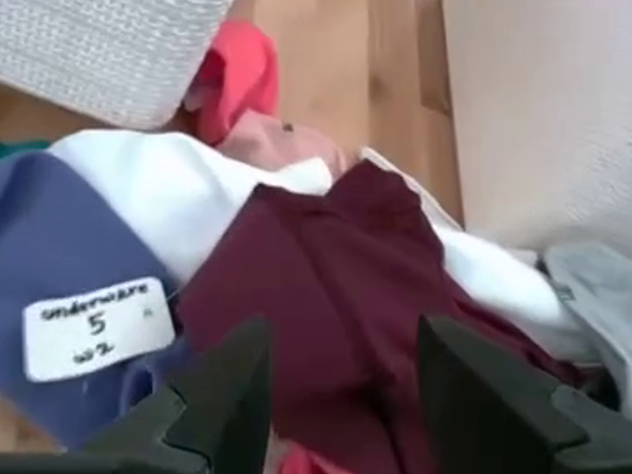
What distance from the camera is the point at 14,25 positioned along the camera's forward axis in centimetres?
21.2

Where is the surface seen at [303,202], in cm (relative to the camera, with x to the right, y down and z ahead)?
(-0.5, -1.2, 20.2)

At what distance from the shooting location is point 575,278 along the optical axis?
283 millimetres

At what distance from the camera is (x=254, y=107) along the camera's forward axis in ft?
1.02

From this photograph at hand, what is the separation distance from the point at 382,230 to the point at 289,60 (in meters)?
0.20

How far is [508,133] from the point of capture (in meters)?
0.35

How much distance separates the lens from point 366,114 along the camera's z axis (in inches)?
15.16

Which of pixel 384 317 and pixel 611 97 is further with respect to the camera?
pixel 611 97

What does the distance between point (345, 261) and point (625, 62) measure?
18.3cm

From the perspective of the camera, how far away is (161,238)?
8.91 inches

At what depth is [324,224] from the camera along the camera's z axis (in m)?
0.20

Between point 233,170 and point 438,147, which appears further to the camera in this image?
point 438,147

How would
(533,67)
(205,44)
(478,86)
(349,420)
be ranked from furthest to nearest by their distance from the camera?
(478,86)
(533,67)
(205,44)
(349,420)

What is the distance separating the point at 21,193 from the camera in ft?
0.69

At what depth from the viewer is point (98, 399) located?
20.9 centimetres

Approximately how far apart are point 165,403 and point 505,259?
8.81 inches

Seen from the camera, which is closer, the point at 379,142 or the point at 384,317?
the point at 384,317

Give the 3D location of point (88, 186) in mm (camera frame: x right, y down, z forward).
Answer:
(-91, -20, 220)

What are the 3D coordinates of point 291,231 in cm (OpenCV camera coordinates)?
(-0.9, -0.2, 19.3)

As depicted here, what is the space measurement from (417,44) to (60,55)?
293mm

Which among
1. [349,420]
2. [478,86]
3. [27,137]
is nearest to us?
[349,420]

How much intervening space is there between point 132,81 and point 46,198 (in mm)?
60
